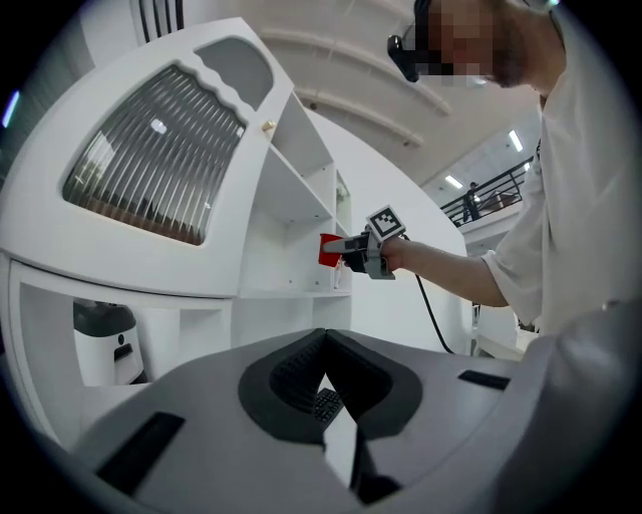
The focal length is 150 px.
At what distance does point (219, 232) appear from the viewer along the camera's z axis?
18.4cm

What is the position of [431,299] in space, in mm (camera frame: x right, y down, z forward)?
(1048, 438, 1243)

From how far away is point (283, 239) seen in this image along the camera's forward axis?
696 mm

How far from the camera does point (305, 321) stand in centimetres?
86.5

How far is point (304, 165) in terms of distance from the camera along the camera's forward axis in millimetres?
722

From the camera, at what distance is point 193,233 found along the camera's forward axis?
15.7cm

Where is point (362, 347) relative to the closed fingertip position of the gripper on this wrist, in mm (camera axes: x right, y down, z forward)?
(15, 2, -31)

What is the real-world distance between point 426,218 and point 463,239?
1.20 m

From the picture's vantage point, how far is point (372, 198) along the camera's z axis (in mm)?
1236

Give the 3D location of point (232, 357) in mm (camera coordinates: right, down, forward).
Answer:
(-46, 53, 62)

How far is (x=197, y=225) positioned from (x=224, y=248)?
0.05m

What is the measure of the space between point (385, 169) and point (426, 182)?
13.634ft

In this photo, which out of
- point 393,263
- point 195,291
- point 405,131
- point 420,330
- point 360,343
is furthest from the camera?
point 405,131

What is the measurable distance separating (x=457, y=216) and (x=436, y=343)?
3528 mm

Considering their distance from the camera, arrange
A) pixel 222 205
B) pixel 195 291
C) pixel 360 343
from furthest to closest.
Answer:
pixel 222 205 > pixel 195 291 > pixel 360 343

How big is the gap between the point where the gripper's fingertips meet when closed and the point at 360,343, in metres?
0.03

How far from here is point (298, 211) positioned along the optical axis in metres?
0.59

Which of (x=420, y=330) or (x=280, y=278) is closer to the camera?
(x=280, y=278)

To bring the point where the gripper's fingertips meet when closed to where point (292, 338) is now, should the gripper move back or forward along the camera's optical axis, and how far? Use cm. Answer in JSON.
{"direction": "back", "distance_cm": 1.9}

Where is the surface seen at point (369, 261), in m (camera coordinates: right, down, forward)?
(0.106, 0.017, 0.334)

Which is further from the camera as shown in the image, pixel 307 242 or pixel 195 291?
pixel 307 242

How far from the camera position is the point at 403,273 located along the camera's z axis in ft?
3.74

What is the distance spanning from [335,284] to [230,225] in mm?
608

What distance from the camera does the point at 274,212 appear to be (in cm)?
59.8

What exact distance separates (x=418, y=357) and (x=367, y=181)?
57.71 inches

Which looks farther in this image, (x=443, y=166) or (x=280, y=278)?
(x=443, y=166)

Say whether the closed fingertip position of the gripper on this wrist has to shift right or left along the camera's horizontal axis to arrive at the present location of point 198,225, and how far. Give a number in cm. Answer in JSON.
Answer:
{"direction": "left", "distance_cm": 16.9}
